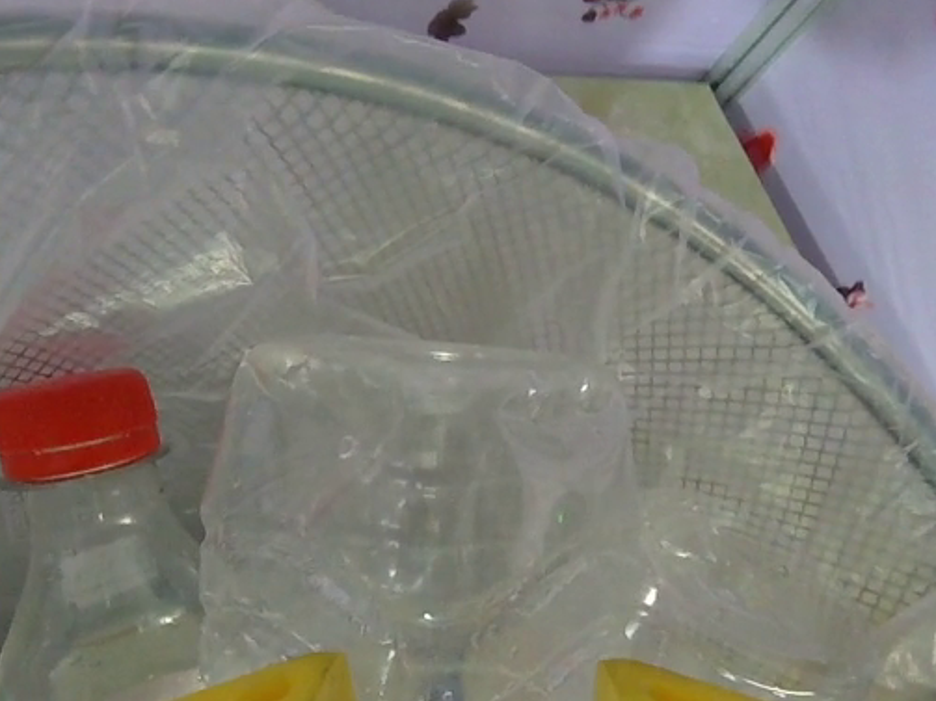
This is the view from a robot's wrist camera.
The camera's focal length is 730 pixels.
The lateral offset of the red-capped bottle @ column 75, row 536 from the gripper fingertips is eight centimetres to the left.
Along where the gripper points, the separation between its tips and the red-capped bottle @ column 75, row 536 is five centimetres.
